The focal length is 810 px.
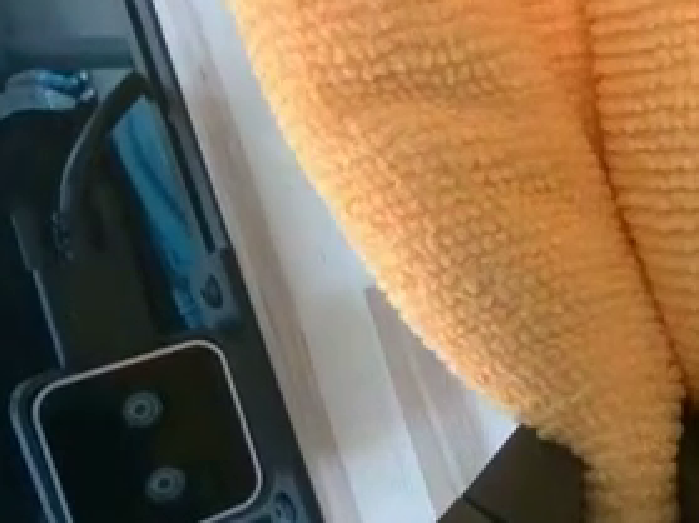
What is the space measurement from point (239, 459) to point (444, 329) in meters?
0.127

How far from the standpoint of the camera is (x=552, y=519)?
67 mm

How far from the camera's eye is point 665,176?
79 mm

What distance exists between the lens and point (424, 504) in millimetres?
154

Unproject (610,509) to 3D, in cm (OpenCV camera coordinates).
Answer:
(2.7, 2.6, 8.0)

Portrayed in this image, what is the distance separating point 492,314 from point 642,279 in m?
0.018

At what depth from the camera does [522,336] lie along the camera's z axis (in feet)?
0.273

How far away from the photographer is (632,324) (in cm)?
8.3

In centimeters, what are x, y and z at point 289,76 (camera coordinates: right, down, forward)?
(-0.6, -1.9, 8.7)

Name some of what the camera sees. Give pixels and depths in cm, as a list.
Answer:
- orange towel (622, 419): 8.1 cm

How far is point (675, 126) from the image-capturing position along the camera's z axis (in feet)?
0.251

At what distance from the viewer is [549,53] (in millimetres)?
85

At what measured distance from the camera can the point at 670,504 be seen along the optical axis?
80mm

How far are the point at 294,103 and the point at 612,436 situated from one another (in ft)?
0.158

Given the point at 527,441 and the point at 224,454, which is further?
the point at 224,454

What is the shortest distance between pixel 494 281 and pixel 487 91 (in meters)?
0.020
